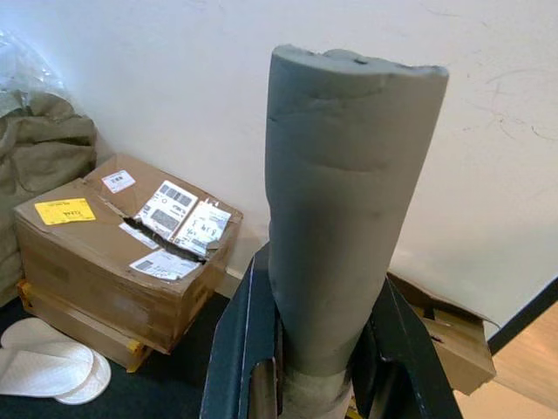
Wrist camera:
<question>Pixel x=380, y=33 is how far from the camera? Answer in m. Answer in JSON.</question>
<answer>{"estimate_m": 0.591}</answer>
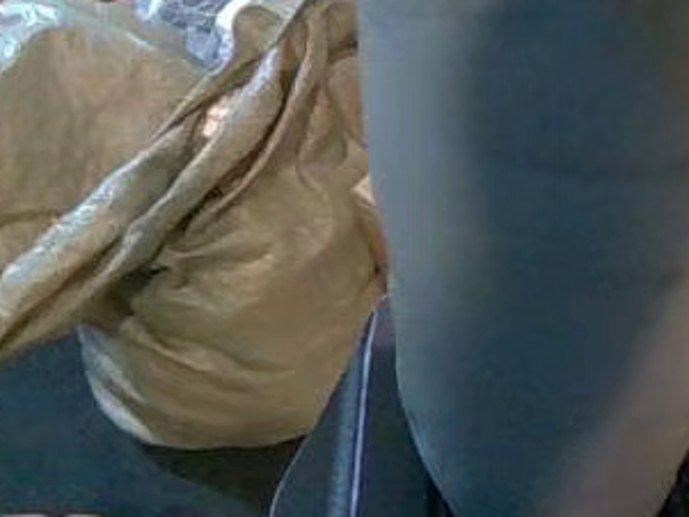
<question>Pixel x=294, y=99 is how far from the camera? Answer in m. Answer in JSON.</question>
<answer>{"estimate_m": 0.866}</answer>
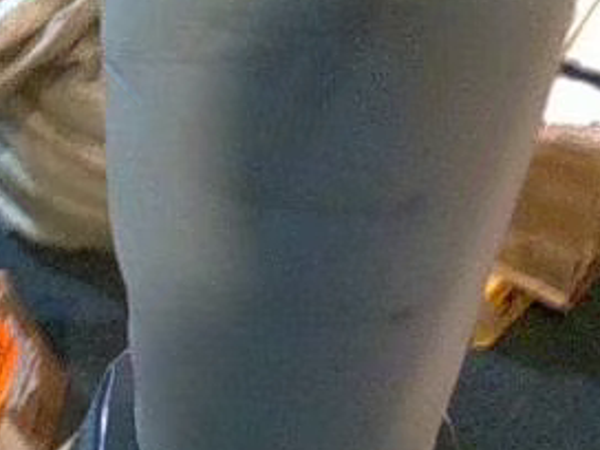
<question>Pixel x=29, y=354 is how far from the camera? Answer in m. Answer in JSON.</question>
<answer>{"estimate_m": 0.912}</answer>
